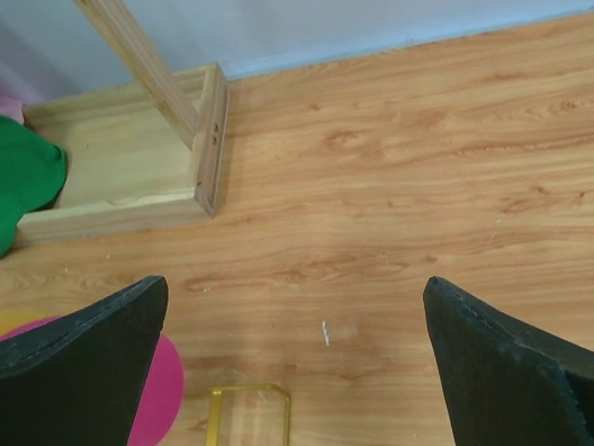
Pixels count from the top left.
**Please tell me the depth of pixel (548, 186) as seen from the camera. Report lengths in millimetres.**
460 mm

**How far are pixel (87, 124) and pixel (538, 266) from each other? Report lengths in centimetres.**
69.4 cm

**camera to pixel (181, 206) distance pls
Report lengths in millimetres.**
546 mm

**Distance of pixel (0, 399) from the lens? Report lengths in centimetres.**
7.3 cm

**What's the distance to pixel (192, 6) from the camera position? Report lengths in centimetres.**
62.0 cm

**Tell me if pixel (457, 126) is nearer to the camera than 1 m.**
yes

